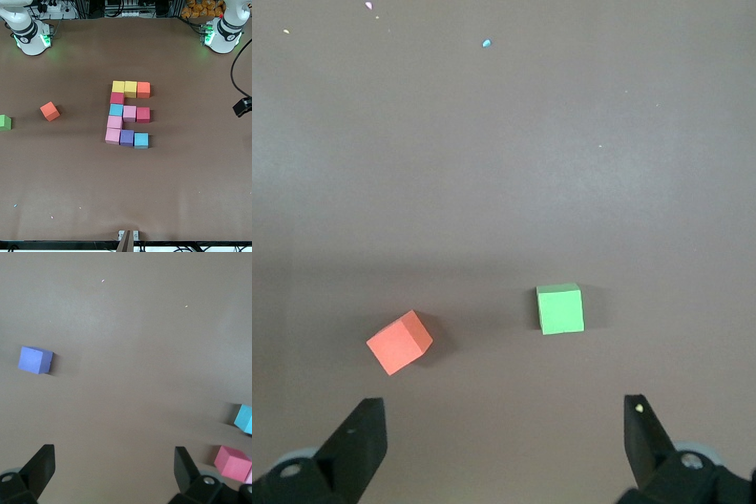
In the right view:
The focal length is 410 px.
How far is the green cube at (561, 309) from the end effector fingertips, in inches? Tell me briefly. My estimate: 15.9 inches.
